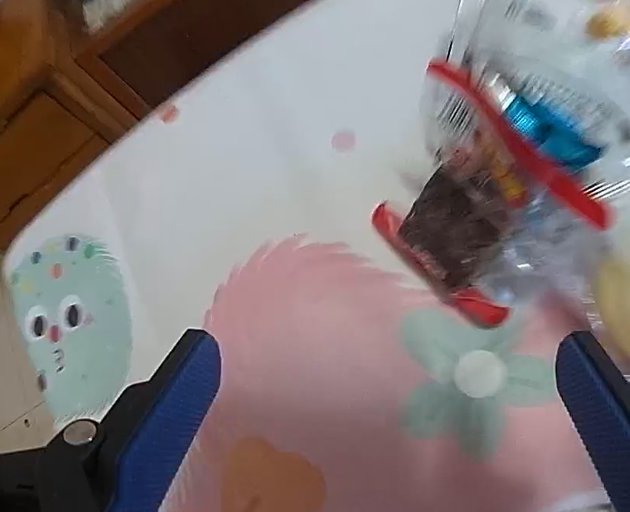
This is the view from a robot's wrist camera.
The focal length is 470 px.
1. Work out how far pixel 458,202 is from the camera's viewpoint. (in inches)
It's about 6.8 inches away.
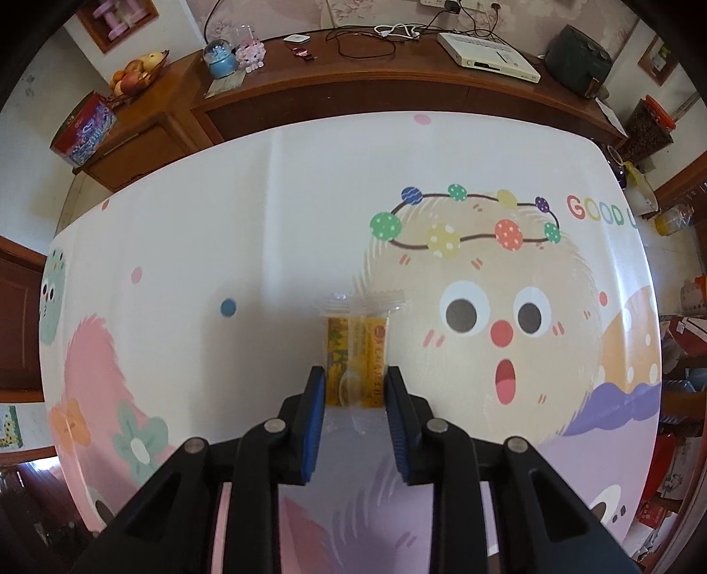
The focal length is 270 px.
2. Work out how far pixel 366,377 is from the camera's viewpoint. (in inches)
It's about 4.7 inches away.
